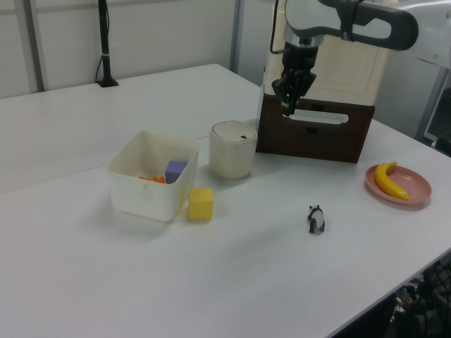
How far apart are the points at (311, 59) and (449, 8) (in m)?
0.344
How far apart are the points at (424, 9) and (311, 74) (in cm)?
39.6
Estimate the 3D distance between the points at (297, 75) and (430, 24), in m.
0.371
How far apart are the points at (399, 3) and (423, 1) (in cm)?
3.3
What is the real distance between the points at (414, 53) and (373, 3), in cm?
10.1
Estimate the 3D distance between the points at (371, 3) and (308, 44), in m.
0.231
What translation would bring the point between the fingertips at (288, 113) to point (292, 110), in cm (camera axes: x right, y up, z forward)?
0.9, 0.8, -0.7
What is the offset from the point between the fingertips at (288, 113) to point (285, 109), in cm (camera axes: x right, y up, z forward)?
-1.0, 0.7, -2.4
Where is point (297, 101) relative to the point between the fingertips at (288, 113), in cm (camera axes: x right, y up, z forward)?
1.7, 2.8, -2.1
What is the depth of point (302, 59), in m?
0.930
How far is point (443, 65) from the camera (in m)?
0.661
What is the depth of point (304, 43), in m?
0.894
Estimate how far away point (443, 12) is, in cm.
62.4
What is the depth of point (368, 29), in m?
0.680
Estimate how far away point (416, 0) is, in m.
0.658
